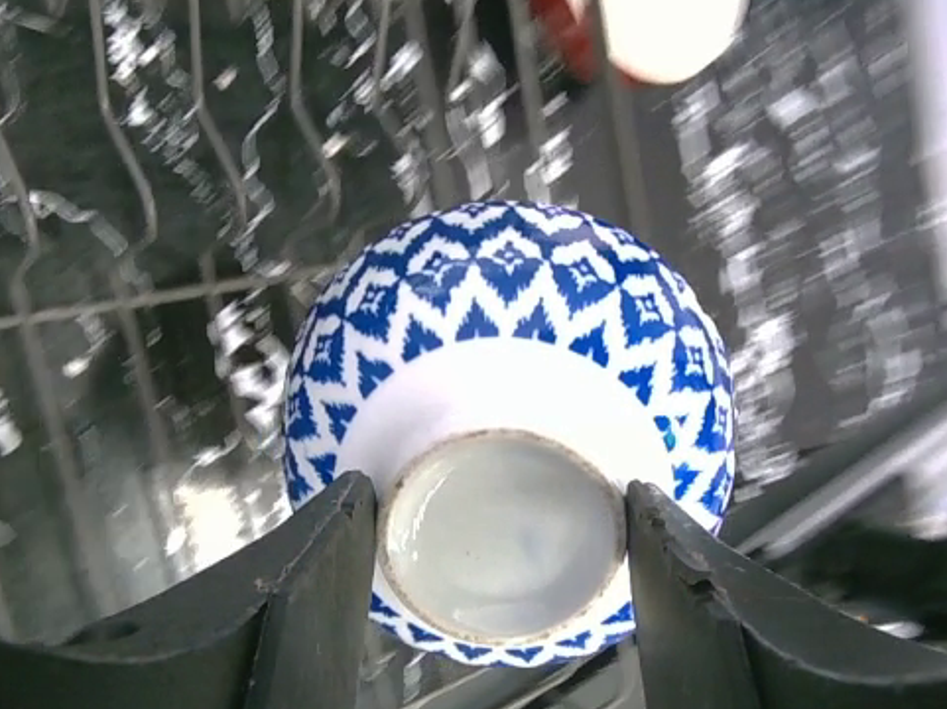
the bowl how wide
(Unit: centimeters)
~9.8 cm
